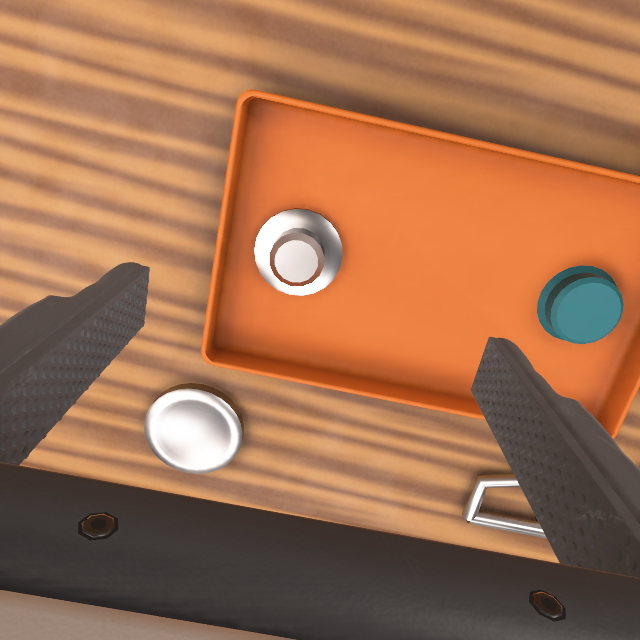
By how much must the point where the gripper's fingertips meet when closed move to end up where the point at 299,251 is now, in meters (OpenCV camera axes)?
(-0.012, -0.048, 0.138)

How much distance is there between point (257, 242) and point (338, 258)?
5.6 cm

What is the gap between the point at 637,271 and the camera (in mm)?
372

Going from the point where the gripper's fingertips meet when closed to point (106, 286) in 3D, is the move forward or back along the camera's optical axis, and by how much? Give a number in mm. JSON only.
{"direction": "back", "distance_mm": 37}

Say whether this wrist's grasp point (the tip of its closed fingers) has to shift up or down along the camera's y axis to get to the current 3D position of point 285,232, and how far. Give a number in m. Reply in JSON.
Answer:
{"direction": "up", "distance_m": 0.061}

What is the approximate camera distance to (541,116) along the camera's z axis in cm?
34.3

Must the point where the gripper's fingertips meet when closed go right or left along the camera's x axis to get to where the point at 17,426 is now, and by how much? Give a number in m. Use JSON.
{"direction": "left", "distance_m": 0.064}

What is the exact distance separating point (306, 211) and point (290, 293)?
58mm

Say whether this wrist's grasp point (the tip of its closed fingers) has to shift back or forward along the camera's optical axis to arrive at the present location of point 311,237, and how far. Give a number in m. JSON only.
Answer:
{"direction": "forward", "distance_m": 0.139}

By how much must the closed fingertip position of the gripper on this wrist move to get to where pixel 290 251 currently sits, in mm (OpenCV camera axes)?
(-17, -48, 138)

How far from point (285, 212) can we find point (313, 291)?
57 millimetres

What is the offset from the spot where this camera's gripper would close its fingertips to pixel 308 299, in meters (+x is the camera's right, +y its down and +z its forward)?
(-0.007, -0.018, 0.177)

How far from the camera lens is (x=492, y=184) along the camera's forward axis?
0.354 m

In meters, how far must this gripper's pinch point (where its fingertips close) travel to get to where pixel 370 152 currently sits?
0.183

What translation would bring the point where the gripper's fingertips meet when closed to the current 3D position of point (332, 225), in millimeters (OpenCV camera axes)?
(10, -67, 154)

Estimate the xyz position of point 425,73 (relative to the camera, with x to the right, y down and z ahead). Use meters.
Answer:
(0.065, -0.152, 0.336)

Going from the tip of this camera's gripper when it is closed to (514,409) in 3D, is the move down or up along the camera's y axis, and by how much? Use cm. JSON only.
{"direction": "down", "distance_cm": 2.4}

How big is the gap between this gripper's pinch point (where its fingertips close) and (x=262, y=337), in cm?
19.2

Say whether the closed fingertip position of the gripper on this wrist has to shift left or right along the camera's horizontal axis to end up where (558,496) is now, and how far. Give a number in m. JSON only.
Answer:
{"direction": "right", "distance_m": 0.062}

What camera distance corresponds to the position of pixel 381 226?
0.366m
